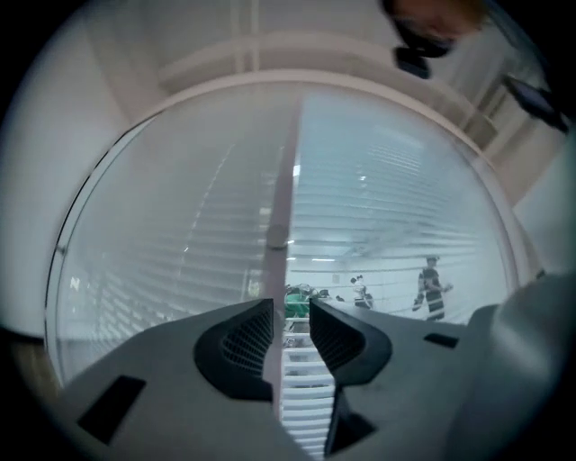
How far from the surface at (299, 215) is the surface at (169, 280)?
distance from the surface at (169, 280) to the surface at (299, 215) is roughly 22.8 centimeters
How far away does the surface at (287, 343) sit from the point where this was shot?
In camera coordinates, the surface at (287, 343) has a depth of 13.7 centimeters.
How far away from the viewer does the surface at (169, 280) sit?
The distance between the lens and the surface at (169, 280) is 16.2 centimeters.
